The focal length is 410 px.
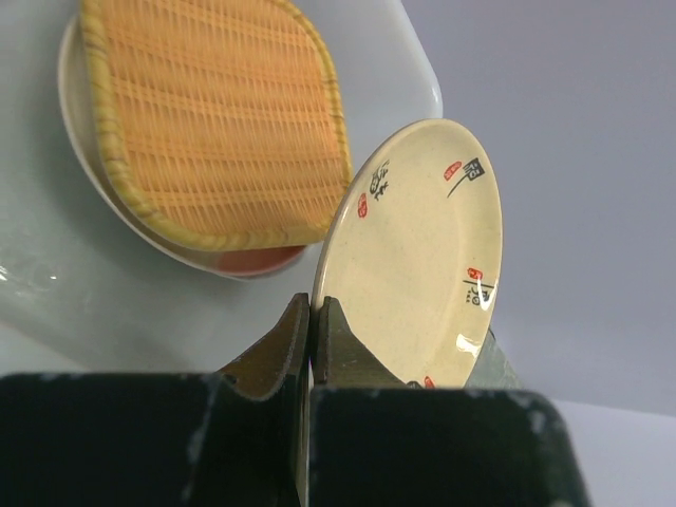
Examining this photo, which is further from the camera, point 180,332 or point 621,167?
point 621,167

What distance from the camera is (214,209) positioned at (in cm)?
26.1

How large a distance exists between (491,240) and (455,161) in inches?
2.32

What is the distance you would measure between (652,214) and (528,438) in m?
0.589

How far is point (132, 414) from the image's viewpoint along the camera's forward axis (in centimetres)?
3.2

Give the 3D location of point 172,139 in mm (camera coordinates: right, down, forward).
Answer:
(-99, -70, 249)

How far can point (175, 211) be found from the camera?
0.239 m

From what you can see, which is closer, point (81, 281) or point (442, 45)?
point (81, 281)

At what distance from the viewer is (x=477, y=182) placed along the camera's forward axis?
213 millimetres

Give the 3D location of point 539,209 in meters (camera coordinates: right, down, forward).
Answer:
(0.273, -0.063, 0.555)

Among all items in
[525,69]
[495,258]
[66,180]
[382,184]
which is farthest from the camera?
[525,69]

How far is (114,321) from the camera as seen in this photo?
282mm

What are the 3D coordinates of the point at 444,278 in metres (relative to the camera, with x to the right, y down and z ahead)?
(0.059, 0.012, 0.226)

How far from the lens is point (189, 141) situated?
259 mm

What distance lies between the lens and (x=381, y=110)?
16.66 inches

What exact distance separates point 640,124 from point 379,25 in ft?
0.916

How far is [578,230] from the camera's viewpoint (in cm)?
55.9

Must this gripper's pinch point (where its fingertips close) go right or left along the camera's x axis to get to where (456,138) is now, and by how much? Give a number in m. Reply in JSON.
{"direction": "right", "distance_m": 0.060}

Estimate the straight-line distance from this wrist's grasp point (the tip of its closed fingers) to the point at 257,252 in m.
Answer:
0.151

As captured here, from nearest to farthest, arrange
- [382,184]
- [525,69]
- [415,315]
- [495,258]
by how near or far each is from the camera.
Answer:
[382,184], [415,315], [495,258], [525,69]

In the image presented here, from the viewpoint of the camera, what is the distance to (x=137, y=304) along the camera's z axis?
294 mm

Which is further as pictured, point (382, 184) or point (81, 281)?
point (81, 281)

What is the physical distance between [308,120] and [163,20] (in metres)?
0.120

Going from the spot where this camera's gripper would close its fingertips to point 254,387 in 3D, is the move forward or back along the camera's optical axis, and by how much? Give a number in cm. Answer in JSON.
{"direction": "back", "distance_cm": 7.9}

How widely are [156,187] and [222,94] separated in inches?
3.55

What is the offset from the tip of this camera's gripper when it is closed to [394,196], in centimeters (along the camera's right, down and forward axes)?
(3.1, -4.3, 3.0)

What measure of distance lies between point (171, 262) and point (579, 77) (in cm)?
41.2
